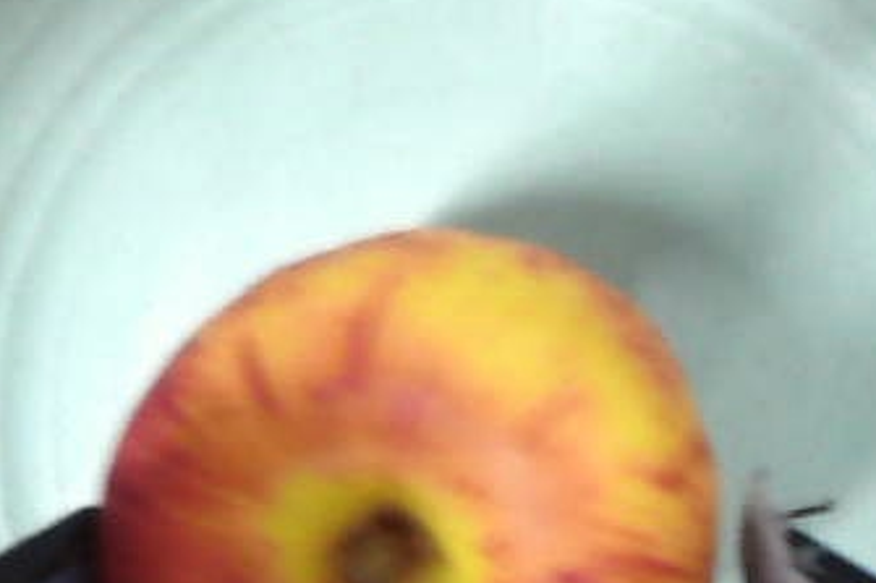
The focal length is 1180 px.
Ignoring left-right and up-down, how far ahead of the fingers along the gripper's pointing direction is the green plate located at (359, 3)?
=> Approximately 6.8 cm.
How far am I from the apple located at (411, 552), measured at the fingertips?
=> About 2.1 cm from the apple located at (411, 552).
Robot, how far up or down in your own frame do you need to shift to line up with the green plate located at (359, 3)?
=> Approximately 5.2 cm up.
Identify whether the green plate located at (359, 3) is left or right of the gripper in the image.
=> The green plate located at (359, 3)? left.
